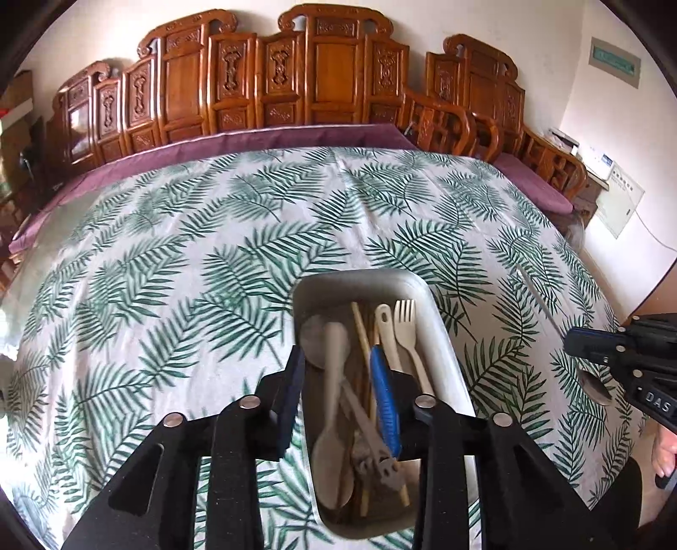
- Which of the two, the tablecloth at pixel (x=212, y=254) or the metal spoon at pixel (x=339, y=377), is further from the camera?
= tablecloth
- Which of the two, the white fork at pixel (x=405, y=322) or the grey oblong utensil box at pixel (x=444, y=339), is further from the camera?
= white fork
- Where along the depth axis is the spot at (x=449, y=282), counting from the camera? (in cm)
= 30.7
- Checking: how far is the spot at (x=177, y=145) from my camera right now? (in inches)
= 33.6
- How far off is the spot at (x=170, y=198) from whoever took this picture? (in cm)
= 39.0
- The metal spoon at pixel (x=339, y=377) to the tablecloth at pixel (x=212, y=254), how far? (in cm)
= 22.3
